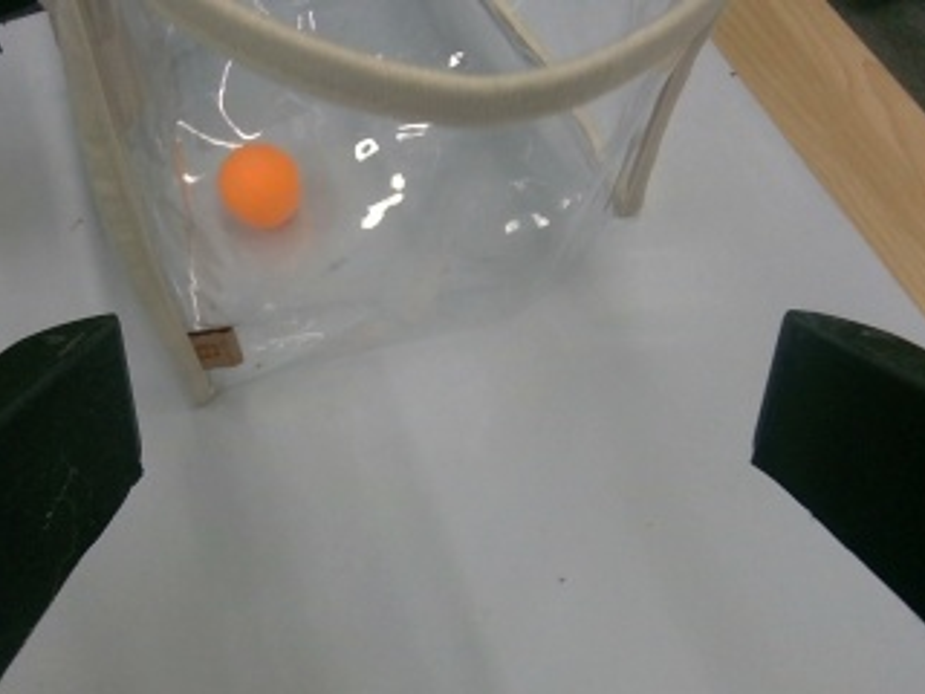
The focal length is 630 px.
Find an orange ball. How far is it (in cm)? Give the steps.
Location: (258, 172)
Endpoints: (218, 187), (299, 187)
Apparent size = 299 - 218 = 81 px
Real size ~ 4.2 cm
Distance from the camera = focal length * real size / apparent size = 630 * 4.2 / 81 = 32.7 cm
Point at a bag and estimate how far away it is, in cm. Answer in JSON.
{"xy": [458, 125], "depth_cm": 10.2}
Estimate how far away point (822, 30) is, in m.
0.379
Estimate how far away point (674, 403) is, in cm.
28.7
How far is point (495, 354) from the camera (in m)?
0.298
